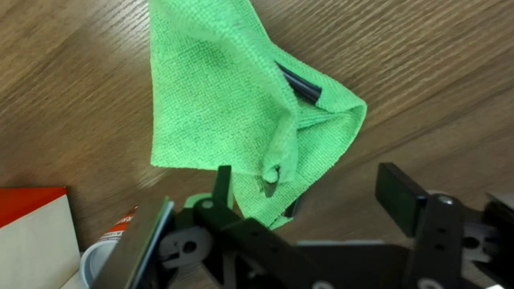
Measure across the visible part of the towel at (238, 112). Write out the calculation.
Actual size ≈ 15.5 cm
Edge pixels: (149, 41), (320, 178)
Size in the image = √((320 - 149)² + (178 - 41)²) = 219 px
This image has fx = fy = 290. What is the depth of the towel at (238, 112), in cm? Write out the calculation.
Depth = focal length · actual size / size in the image = 290 · 15.5 / 219 = 20.5 cm
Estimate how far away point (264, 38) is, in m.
0.20
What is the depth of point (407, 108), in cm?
21.2
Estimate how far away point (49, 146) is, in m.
0.26
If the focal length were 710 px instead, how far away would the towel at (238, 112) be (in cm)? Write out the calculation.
Depth = focal length · actual size / size in the image = 710 · 15.5 / 219 = 50.3 cm
